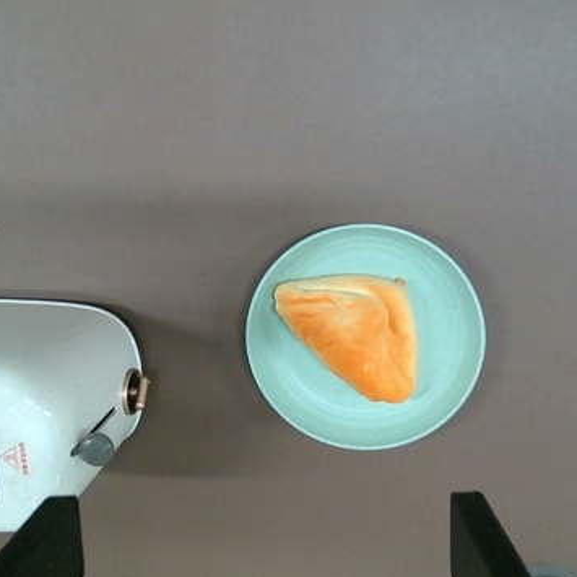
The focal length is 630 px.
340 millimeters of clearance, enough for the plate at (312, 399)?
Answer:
Yes.
